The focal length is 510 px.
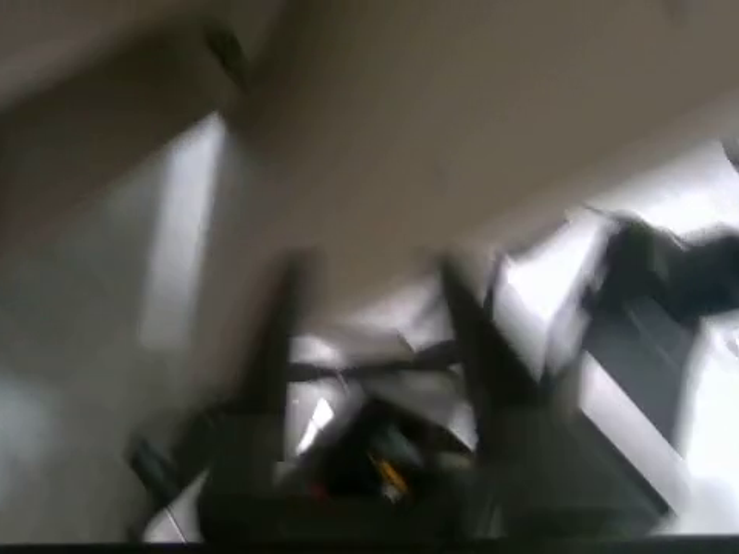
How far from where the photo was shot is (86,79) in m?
0.561

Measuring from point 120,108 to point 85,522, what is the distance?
0.500 metres

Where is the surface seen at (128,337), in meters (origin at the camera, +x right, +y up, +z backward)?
(-0.316, -0.079, -0.636)

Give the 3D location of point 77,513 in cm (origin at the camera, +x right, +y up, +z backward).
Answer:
(-34.8, -28.3, -56.8)

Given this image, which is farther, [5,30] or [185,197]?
[185,197]

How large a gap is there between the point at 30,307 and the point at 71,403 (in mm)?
129

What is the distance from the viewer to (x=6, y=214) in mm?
482

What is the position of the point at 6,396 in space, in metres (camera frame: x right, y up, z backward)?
(-0.422, -0.139, -0.549)

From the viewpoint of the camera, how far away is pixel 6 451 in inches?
21.25

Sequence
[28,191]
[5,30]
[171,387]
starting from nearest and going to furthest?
[5,30], [28,191], [171,387]

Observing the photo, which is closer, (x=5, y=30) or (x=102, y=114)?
(x=5, y=30)

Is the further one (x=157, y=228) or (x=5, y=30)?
(x=157, y=228)

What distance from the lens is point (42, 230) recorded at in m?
0.501

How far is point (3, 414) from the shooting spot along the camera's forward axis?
54.4 centimetres

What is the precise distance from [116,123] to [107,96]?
0.034 m

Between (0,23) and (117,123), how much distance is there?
30.6 cm

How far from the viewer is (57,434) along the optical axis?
1.875 ft

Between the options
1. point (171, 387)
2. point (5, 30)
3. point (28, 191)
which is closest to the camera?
point (5, 30)

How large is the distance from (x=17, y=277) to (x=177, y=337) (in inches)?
8.15

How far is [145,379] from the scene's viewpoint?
0.640 metres

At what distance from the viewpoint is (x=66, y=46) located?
30.5 cm

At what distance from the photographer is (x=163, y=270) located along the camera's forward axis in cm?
67.7

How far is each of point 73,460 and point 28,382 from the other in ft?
0.356
